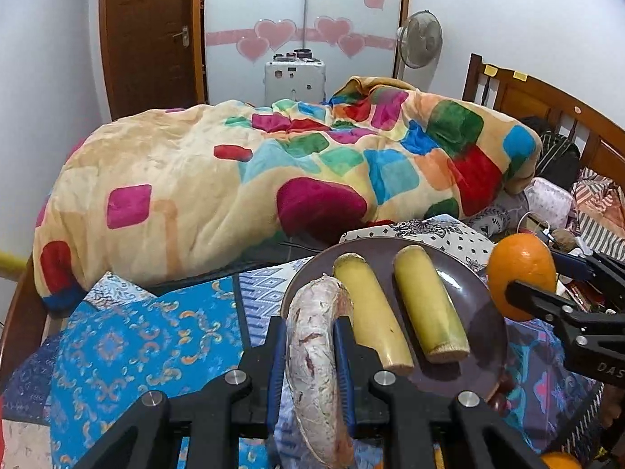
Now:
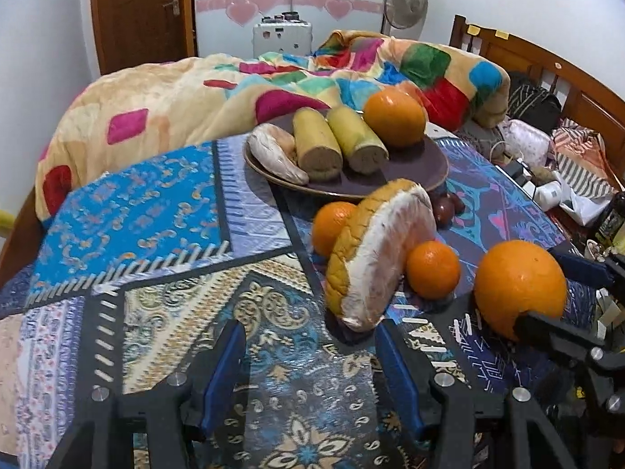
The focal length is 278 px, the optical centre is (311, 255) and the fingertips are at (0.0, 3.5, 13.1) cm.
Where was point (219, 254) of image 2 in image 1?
out of view
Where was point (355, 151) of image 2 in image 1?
[437, 352]
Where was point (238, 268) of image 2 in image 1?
out of view
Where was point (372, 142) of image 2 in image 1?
[458, 344]
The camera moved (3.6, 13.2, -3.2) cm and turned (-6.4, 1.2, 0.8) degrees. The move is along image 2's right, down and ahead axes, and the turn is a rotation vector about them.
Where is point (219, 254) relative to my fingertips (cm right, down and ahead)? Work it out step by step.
In image 1: out of view, so can't triangulate
Estimated depth ≈ 17.8 cm
Right of the camera ≈ -6.2 cm
Down from the camera ≈ 0.0 cm
From the fingertips = (right, down, depth) − fingertips = (-6.2, 0.0, 17.8) − (0.0, 3.5, 13.1) = (-6.2, -3.5, 4.7) cm
Between the fingers? no
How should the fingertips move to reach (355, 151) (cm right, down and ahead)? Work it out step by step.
In image 1: (437, 352)
Lens distortion: too large to triangulate
Estimated depth ≈ 21.0 cm
Right of the camera ≈ 3.5 cm
Down from the camera ≈ -8.3 cm
From the fingertips = (right, down, depth) − fingertips = (3.5, -8.3, 21.0) − (0.0, 3.5, 13.1) = (3.5, -11.8, 7.9) cm
Between the fingers? no
